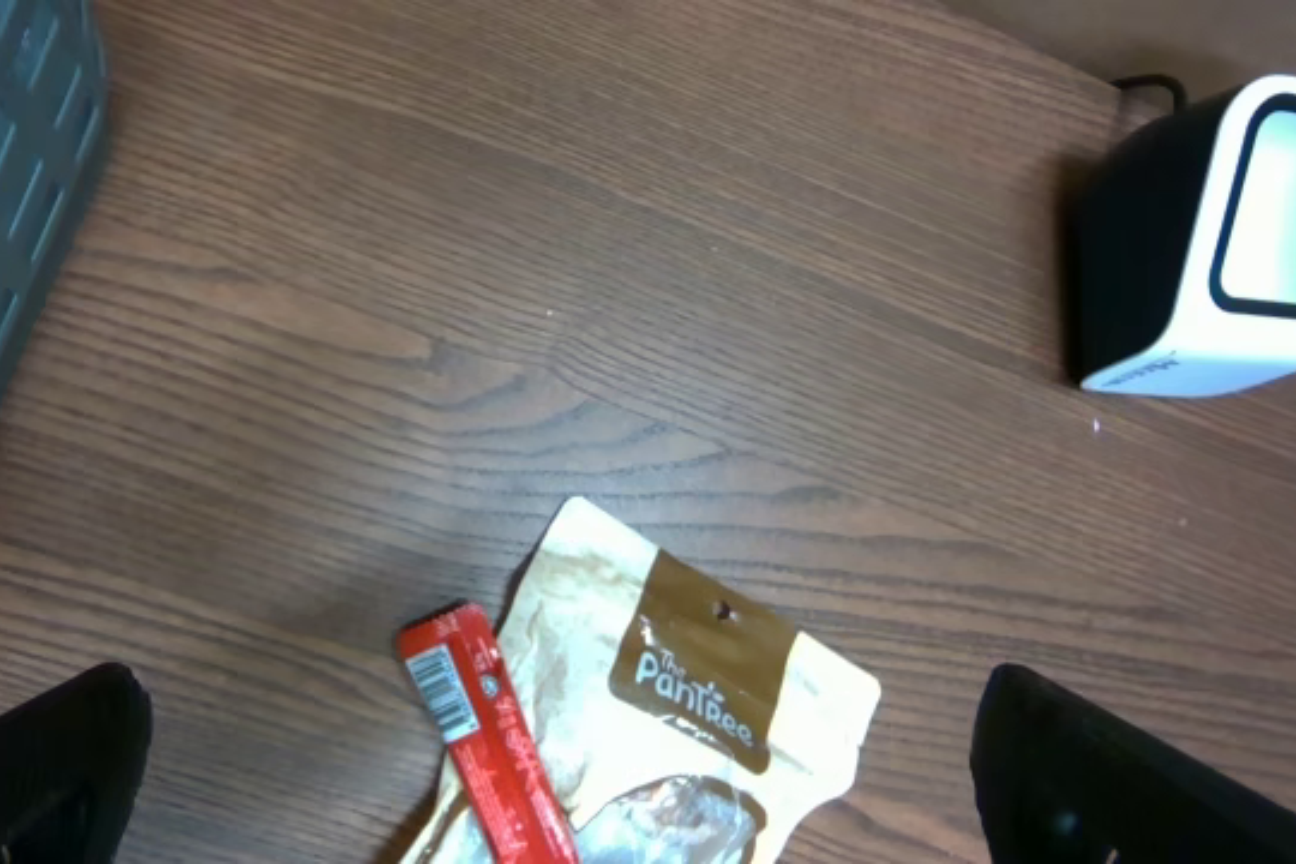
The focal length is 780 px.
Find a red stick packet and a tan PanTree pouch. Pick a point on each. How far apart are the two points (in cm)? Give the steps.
Red stick packet: pixel (452, 656), depth ≈ 28.1 cm
Tan PanTree pouch: pixel (697, 709), depth ≈ 28.8 cm
Offset in the image plane ≈ 9.2 cm
Depth offset = 28.8 - 28.1 = 0.7 cm
Distance = √(offset in the image plane² + depth offset²) = √(9.2² + 0.7²) = 9.2 cm
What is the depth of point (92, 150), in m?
0.260
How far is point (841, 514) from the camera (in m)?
0.337
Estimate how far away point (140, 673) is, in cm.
27.3
